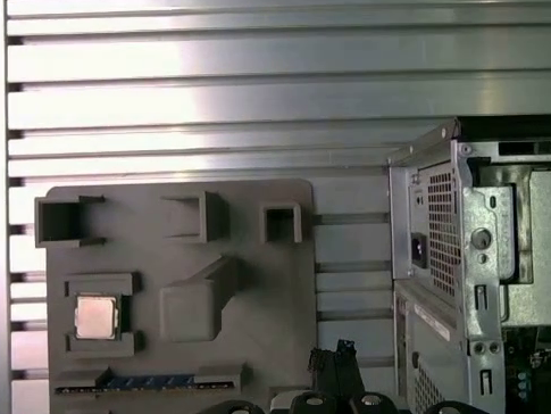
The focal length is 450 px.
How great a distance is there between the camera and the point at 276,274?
37.1 centimetres

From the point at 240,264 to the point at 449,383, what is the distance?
19.2cm

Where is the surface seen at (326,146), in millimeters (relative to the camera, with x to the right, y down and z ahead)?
(43, -51, 375)

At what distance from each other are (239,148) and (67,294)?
179 millimetres

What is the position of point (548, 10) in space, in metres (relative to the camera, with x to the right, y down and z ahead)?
(0.235, -0.170, 0.364)

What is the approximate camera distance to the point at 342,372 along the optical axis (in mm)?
144

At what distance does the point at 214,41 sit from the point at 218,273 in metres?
0.202

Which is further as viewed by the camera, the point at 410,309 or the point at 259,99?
the point at 259,99

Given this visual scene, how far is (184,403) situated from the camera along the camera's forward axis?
1.222 ft

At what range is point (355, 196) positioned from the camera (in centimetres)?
37.3

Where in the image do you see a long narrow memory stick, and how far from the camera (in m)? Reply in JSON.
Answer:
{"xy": [161, 380], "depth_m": 0.364}

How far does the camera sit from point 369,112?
37.2 cm

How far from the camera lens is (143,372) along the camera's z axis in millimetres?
376

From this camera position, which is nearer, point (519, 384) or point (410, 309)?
point (410, 309)

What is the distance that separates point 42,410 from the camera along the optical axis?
38.8cm

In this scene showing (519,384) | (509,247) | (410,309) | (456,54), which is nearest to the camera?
(509,247)

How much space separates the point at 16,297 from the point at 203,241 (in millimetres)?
180

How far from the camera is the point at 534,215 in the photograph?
0.210 meters
